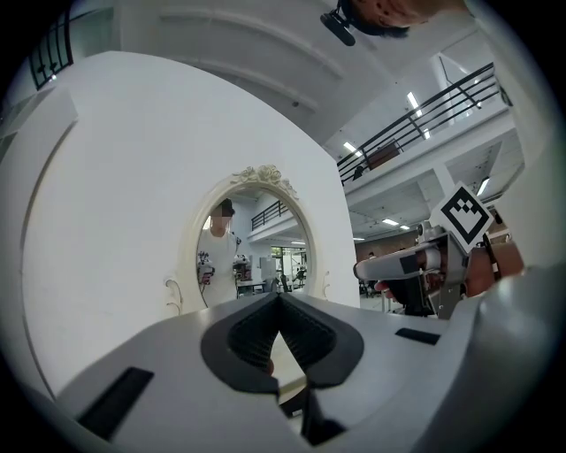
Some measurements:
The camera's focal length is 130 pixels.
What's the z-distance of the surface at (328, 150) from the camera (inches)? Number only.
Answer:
189.5
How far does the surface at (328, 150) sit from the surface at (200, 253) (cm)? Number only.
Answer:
590.0
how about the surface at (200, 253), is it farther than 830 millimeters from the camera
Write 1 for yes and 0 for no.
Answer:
0
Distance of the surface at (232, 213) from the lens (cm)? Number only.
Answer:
44.8
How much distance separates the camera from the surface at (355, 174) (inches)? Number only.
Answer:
126.2
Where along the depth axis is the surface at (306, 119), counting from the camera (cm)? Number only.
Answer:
375.1
